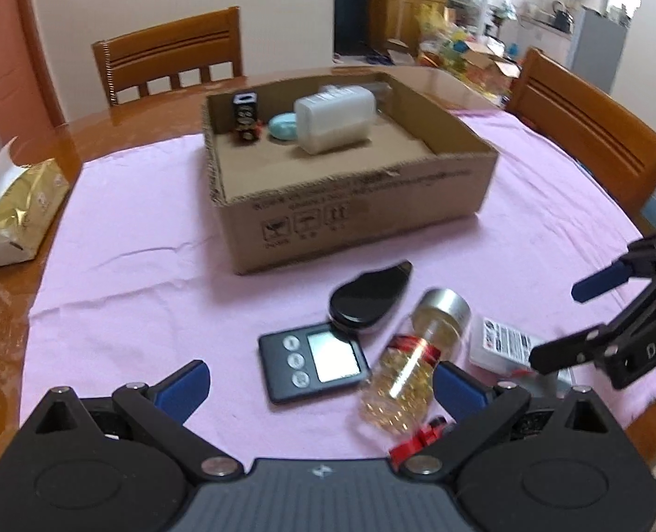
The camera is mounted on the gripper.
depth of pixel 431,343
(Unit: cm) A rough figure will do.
I'd say 19 centimetres.
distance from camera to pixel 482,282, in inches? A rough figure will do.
About 11 inches.
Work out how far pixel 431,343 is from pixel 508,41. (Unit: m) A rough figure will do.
~5.04 metres
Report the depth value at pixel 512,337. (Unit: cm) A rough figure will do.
Maybe 21 centimetres.
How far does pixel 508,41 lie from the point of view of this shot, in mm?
Looks like 3435 millimetres.
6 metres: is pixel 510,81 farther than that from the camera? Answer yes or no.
No
